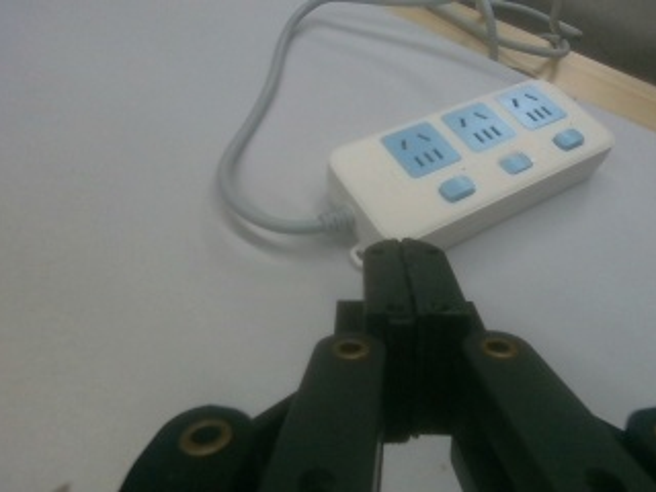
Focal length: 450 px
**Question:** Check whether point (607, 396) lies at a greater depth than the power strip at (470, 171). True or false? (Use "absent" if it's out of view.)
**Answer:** false

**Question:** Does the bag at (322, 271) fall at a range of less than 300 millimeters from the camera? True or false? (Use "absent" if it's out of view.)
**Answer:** absent

